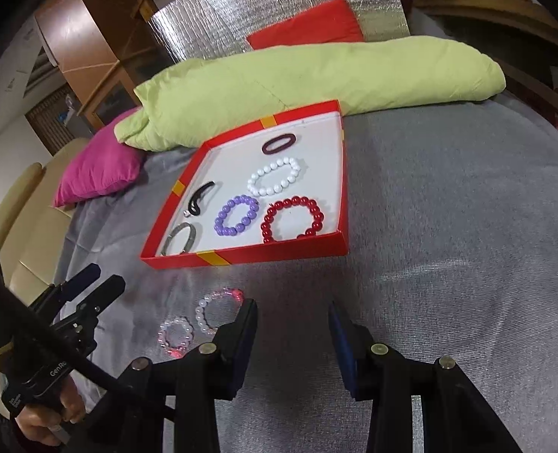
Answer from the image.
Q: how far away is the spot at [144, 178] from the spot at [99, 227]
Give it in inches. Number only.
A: 8.4
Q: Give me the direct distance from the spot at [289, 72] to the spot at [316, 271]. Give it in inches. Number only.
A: 13.1
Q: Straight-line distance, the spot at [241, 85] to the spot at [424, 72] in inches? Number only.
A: 12.1
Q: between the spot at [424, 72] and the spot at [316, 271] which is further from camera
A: spot at [424, 72]
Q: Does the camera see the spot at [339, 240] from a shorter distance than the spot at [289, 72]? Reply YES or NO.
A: YES
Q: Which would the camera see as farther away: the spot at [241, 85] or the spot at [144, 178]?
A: spot at [144, 178]
